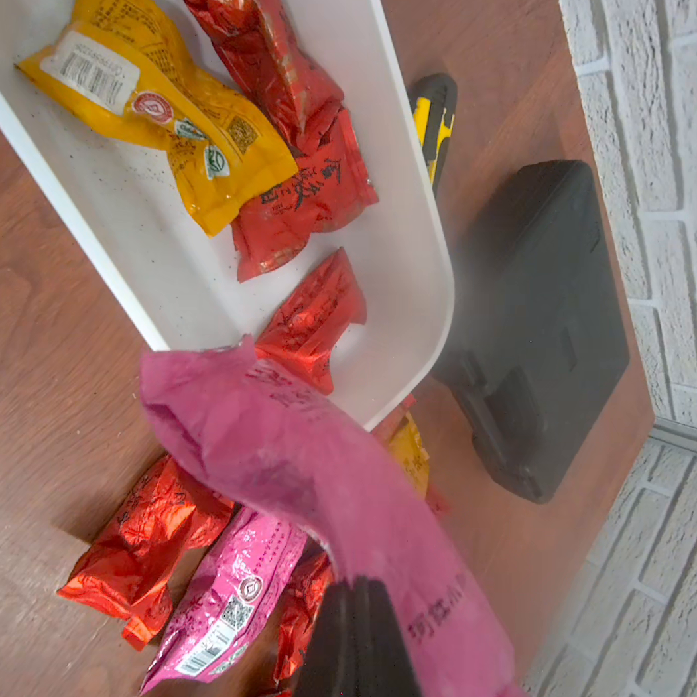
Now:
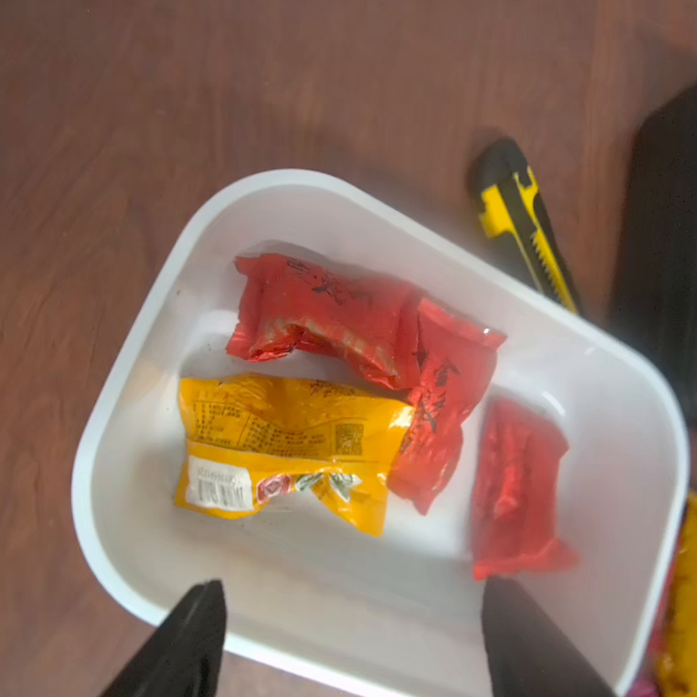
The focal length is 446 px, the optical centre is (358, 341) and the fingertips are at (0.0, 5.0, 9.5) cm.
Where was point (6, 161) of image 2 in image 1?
out of view
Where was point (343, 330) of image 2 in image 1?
[286, 52]
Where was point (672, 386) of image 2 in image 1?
[456, 309]
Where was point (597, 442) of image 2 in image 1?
[386, 326]
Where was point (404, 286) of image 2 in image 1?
[334, 89]
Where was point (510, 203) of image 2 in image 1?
[430, 125]
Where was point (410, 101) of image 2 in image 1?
out of view
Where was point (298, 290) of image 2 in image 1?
out of view
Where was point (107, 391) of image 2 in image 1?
out of view
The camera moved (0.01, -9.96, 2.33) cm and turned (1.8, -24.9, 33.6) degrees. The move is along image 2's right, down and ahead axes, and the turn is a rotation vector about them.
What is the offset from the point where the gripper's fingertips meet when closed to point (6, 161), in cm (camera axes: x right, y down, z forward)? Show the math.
Same point in image 1: out of view, so can't triangulate
Depth ~ 21.1 cm
Right of the camera ~ -16.7 cm
Down from the camera ~ -8.0 cm
From the fingertips = (right, down, depth) - fingertips = (-16.7, -8.0, 21.1) - (0.0, 5.0, 9.5) = (-16.7, -13.0, 11.6) cm
Would closing now pinch that exact spot? no
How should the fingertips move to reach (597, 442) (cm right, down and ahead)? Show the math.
Same point in image 1: (386, 326)
Lens distortion: small
Without the rotation = (386, 326) rotated by (-1.8, 24.9, -33.6) degrees = (576, 263)
Disparity in y = 263 - 442 = -179 px
Pixels from centre = 263 - 341 = -78 px
Depth = (focal length * move down - pixels from centre * move ahead) / disparity = (446 * (-9.96) - (-78) * 2.33) / (-179) = (-4442.16 - (-181.74)) / (-179) = -4260.42 / (-179) = 23.8 cm
Right of the camera ~ 12.8 cm
Down from the camera ~ 5.0 cm
From the fingertips = (right, down, depth) - fingertips = (12.8, 5.0, 23.8) - (0.0, 5.0, 9.5) = (12.8, 0.0, 14.3) cm
Would closing now pinch that exact spot? no
